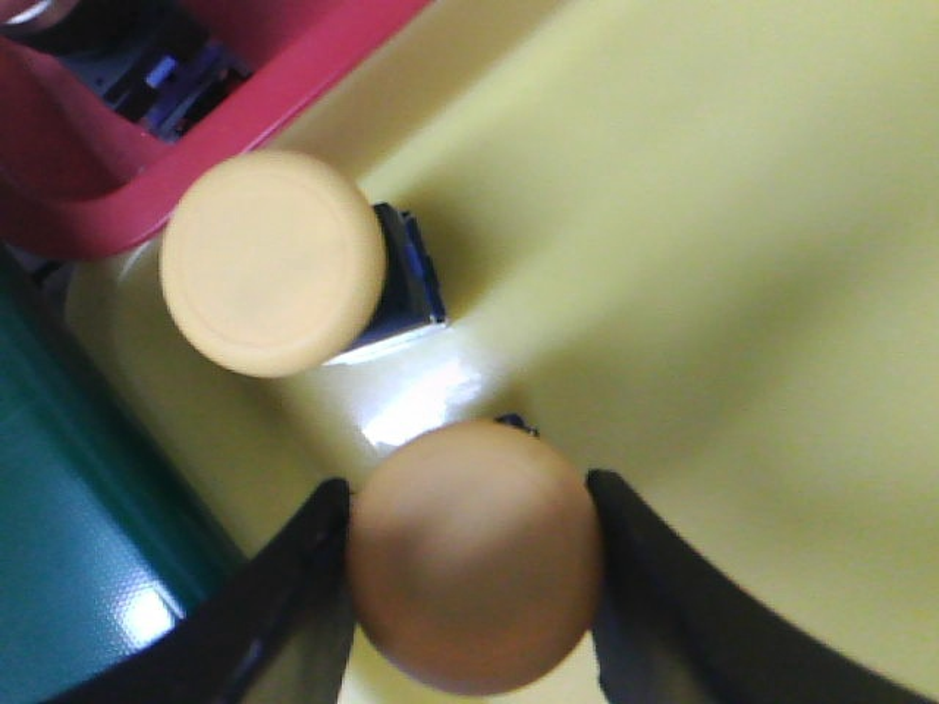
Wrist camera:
Wider than 18 mm? I mean the yellow button at x=272, y=257. (yes/no)
yes

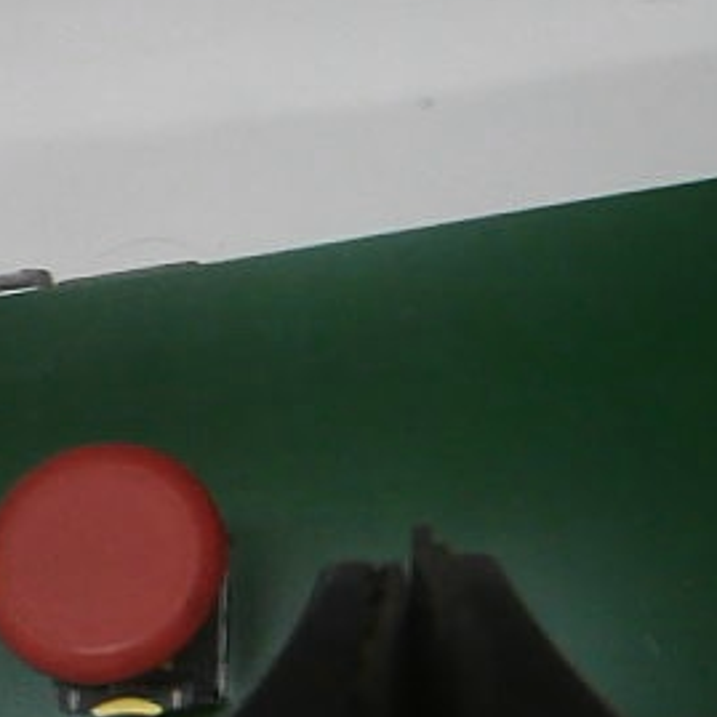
Wider than 90 mm? I mean the red button. (yes/no)
no

